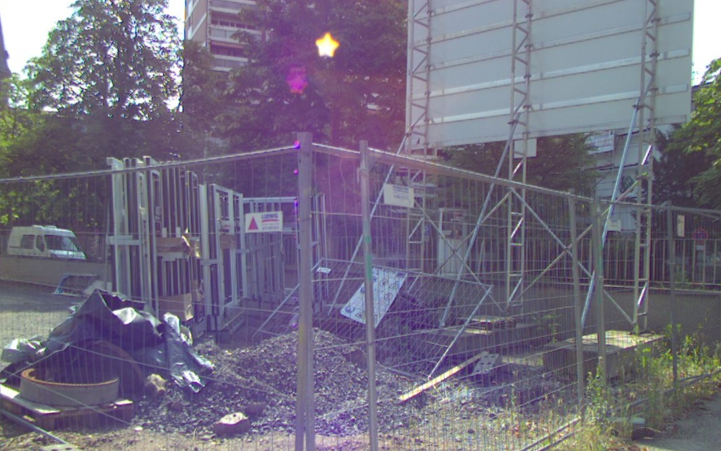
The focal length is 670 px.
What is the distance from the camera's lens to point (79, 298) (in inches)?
220

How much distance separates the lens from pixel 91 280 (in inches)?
300

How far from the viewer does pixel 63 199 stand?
12.4ft

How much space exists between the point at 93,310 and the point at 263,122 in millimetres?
14313

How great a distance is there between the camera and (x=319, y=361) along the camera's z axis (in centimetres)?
723

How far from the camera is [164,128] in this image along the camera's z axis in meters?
27.5

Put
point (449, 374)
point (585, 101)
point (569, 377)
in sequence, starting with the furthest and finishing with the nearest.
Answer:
point (585, 101) > point (449, 374) > point (569, 377)

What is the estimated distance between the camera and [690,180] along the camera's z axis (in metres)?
33.0

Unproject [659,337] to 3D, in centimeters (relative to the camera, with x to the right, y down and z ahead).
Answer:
(405, 149, 961)

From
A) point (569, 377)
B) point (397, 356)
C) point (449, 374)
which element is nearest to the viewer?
point (569, 377)

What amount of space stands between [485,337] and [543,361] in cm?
139

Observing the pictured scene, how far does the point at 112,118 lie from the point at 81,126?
4.21 feet

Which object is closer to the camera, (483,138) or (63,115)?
(483,138)

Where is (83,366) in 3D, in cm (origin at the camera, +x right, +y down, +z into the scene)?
(-238, 116, 553)

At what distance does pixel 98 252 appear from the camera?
7.44 metres

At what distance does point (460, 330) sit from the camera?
990 centimetres

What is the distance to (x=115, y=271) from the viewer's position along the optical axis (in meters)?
7.56

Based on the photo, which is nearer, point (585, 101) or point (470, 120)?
point (585, 101)

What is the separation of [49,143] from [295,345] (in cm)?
2226

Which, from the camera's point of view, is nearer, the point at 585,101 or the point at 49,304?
the point at 585,101

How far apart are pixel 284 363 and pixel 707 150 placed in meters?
30.6

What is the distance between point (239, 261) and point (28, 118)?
67.9ft

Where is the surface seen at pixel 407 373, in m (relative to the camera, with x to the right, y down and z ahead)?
(0.61, 1.91, 8.99)
